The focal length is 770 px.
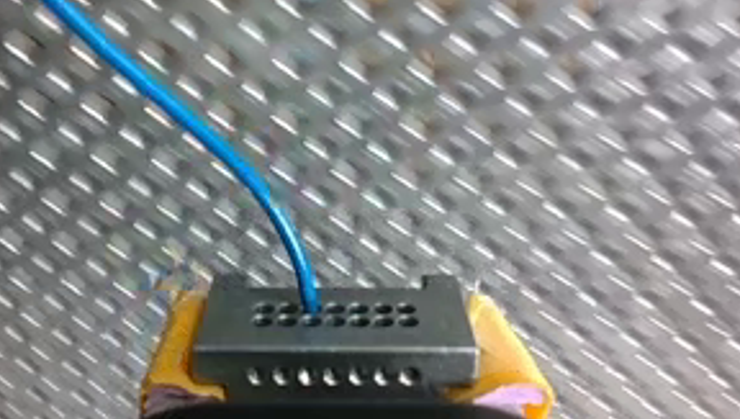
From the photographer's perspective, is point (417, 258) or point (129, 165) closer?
point (129, 165)

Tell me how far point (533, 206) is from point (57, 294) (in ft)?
0.593

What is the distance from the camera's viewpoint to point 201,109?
0.239 m

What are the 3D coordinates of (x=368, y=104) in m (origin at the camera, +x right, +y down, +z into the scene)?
(0.000, -0.032, 0.237)

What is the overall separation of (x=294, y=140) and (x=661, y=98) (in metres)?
0.111

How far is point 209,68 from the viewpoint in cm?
23.0

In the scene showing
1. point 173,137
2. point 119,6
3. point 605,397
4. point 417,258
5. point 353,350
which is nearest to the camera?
point 353,350

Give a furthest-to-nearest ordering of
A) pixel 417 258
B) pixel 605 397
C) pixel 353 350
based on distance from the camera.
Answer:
pixel 605 397 > pixel 417 258 > pixel 353 350

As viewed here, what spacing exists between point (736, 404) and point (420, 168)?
0.575 feet

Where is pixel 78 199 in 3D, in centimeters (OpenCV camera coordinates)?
(-10.1, -0.4, 26.3)

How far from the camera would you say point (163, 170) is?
0.835 ft

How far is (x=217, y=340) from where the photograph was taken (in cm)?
11.4

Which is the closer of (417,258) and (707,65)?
(707,65)

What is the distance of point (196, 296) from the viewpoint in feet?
0.432

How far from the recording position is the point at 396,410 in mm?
83

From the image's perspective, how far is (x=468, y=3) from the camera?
0.710ft

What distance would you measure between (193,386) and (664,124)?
0.178 m

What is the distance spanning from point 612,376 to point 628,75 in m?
0.137

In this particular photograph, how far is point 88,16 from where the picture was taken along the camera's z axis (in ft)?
0.720

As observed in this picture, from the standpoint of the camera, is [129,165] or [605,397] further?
[605,397]

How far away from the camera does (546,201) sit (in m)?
0.259

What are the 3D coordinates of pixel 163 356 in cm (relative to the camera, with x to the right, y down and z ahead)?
(-3.2, 2.3, 11.9)

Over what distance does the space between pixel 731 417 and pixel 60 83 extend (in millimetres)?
289
